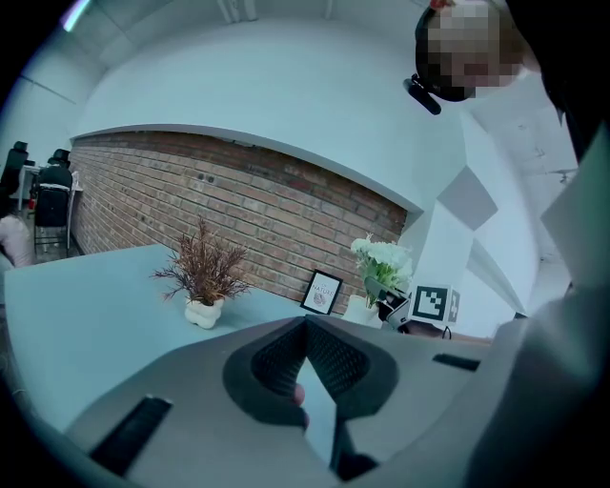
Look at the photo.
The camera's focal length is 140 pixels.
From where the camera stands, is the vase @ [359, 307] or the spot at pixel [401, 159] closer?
The vase @ [359, 307]
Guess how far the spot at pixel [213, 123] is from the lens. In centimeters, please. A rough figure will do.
Around 50 cm
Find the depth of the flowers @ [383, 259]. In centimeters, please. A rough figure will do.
Around 30 cm
